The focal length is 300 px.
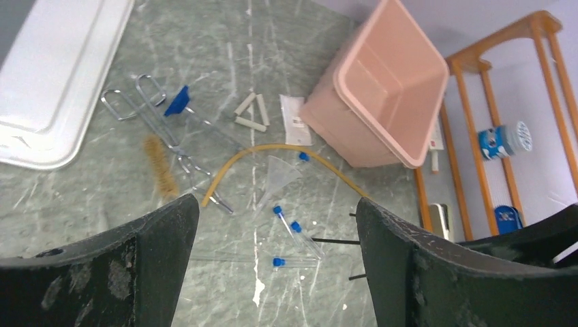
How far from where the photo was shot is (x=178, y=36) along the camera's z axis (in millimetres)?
461

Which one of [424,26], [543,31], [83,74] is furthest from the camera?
[424,26]

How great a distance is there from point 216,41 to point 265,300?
42.7 cm

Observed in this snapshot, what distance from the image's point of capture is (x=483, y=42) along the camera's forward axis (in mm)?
568

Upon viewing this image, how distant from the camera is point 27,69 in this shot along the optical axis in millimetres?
339

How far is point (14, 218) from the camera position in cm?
31.6

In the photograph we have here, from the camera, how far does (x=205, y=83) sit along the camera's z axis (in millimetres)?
469

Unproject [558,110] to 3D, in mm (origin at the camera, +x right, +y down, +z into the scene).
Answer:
(439, -90, 473)

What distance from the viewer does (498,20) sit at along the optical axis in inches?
29.11

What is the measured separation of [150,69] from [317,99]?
26.0 centimetres

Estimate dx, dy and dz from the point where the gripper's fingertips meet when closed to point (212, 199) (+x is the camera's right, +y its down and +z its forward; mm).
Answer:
(-106, 33, 284)

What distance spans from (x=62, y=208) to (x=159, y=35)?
27.7cm

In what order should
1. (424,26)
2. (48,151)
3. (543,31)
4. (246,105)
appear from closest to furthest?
1. (48,151)
2. (246,105)
3. (543,31)
4. (424,26)

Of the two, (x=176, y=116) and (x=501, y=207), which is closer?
(x=176, y=116)

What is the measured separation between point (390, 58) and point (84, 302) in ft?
2.29

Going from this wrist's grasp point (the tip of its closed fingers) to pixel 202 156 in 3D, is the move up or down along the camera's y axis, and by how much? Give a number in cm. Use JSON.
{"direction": "up", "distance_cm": 3.1}

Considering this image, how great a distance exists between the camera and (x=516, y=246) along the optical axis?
238mm

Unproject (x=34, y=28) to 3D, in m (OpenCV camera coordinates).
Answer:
(-0.305, -0.165, 0.351)

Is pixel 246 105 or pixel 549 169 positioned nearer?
pixel 246 105

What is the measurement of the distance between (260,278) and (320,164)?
0.23 meters

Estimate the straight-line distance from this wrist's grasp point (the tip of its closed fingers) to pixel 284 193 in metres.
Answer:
0.36

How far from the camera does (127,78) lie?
40.8cm

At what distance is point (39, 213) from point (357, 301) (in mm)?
501

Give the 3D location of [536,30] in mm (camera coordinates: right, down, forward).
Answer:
(422, -230, 495)

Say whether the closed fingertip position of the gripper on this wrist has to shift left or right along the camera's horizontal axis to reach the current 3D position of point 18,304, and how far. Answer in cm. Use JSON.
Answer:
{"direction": "left", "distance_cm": 4.3}

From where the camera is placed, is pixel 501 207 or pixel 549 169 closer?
pixel 501 207

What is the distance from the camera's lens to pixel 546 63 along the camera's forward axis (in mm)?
487
